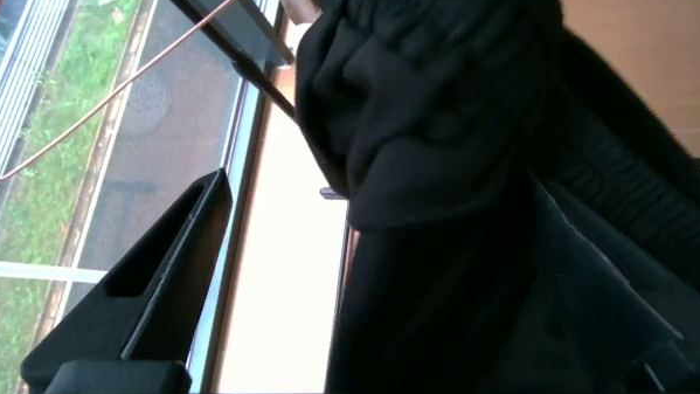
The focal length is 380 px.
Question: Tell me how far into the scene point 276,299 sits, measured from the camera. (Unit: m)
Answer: approximately 1.373 meters

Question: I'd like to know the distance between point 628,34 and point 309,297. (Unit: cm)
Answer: approximately 133.5 centimeters

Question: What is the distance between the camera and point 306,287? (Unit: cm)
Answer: approximately 134.5 centimeters

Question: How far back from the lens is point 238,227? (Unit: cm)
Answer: approximately 147.4 centimeters

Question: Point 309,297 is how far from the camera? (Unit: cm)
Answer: approximately 133.1 centimeters

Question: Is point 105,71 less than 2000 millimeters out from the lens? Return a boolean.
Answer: true

